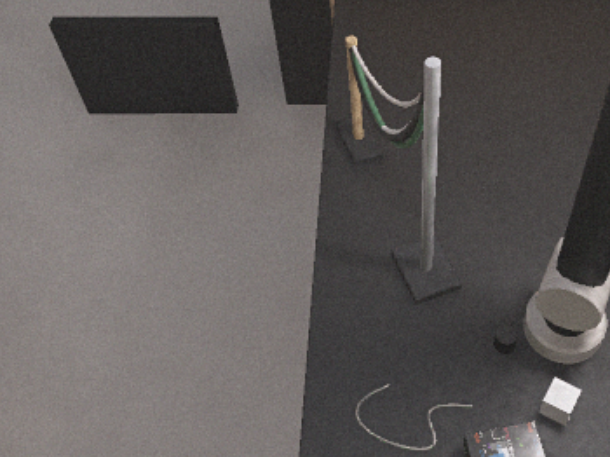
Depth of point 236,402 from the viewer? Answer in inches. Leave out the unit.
74.1

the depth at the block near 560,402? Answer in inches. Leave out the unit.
35.5

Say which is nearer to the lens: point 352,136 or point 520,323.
point 520,323

